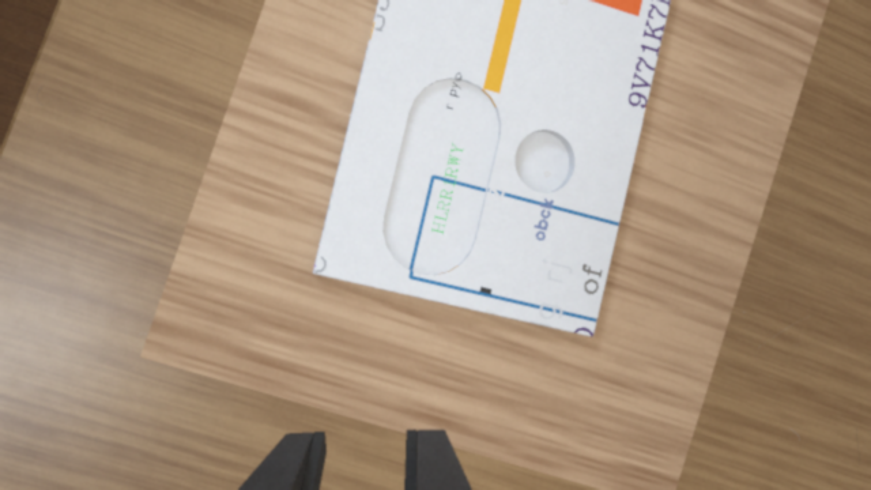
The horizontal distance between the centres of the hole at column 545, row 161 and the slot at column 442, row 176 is 4.7 centimeters.
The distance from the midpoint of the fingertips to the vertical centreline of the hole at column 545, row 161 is 11.8 centimeters.
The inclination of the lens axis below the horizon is 79°.
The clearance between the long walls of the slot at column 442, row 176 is 4.2 centimeters.
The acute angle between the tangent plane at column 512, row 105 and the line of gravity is 90°.
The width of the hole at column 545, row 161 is 2.8 centimeters.
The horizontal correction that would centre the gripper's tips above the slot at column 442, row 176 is 7.8 centimeters.
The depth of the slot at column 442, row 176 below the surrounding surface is 0.4 centimeters.
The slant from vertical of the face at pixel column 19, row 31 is 90°.
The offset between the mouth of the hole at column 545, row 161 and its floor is 0.7 centimeters.
